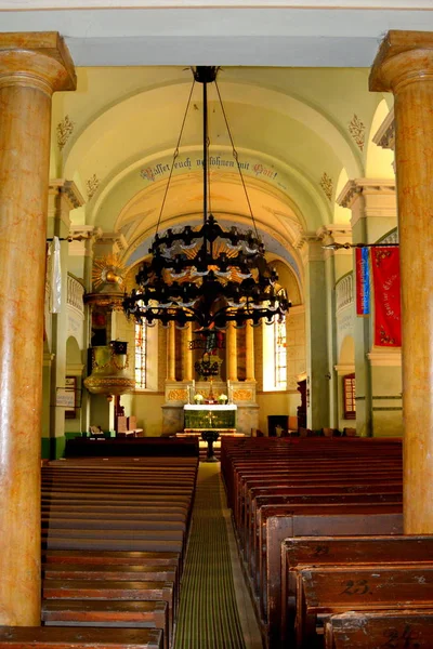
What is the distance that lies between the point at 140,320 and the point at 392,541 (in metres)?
8.69

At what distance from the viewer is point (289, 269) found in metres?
23.7

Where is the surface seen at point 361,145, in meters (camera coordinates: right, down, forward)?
(2.85, -3.53, 12.24)

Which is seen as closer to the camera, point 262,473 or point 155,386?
point 262,473

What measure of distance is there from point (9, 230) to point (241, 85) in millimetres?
10165

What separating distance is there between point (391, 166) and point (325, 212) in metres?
3.41

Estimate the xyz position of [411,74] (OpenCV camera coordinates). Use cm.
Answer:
(118, -152, 377)

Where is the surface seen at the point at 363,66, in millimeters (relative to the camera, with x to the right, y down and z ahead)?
(984, -1732, 4168)

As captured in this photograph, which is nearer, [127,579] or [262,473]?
[127,579]

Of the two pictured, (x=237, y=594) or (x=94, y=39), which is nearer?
(x=94, y=39)

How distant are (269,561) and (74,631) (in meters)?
1.40

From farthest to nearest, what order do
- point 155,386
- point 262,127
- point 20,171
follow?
point 155,386 > point 262,127 > point 20,171

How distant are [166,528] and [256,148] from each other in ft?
41.3

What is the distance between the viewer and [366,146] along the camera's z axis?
1211 cm

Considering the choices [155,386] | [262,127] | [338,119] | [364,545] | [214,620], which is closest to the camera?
[364,545]

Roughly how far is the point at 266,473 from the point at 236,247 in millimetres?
3758

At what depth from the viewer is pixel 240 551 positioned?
241 inches

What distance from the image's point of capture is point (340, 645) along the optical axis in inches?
66.9

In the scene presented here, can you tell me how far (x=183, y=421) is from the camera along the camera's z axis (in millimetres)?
24172

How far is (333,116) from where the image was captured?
12.3 m

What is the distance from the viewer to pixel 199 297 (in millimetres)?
9883

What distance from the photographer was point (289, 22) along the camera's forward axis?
3.68 metres

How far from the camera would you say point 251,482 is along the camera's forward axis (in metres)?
5.48
